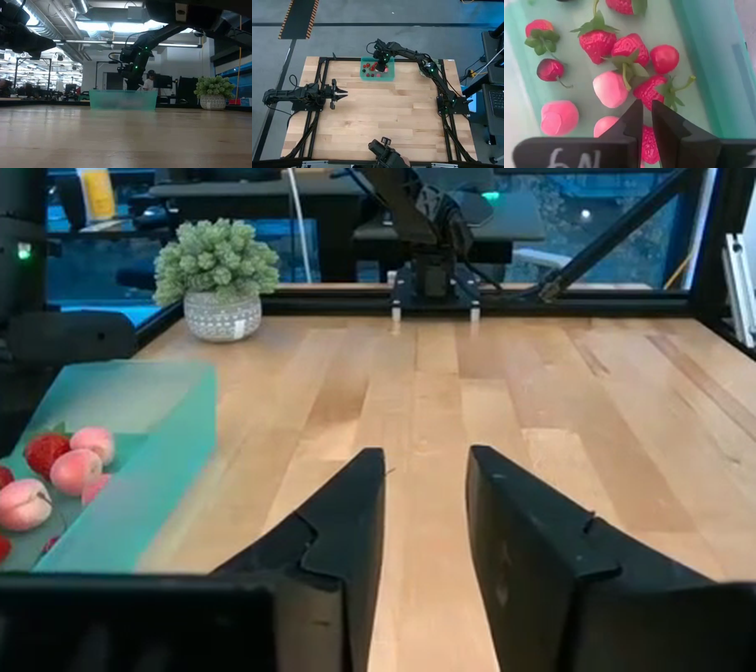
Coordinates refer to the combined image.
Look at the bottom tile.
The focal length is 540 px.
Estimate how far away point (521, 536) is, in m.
0.075
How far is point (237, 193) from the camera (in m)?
1.101
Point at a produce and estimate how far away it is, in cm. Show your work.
Location: (8, 495)
Edge pixels: (22, 480), (22, 531)
Size in pixels = 531 - 480 = 51 px
True size ≈ 3.3 cm
Distance from the camera = focal length · true size / size in pixels = 540 · 3.3 / 51 = 34.9 cm
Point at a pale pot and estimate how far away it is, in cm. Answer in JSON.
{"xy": [223, 320], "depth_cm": 65.2}
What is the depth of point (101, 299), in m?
3.464
